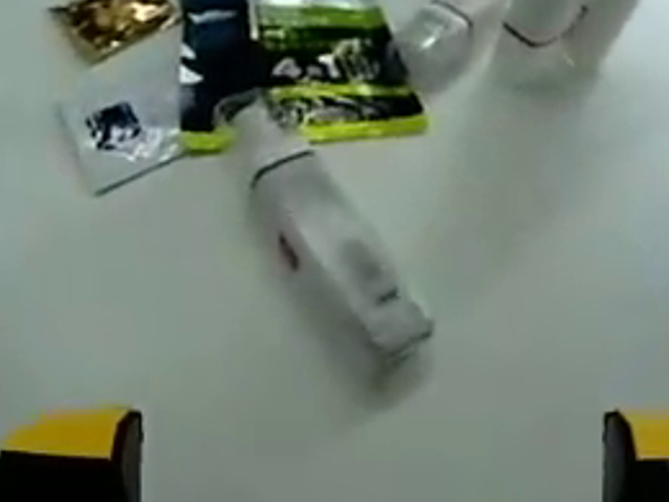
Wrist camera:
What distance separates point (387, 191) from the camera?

9.3 inches.

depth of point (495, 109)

10.7 inches.

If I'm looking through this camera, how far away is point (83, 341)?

7.4 inches.

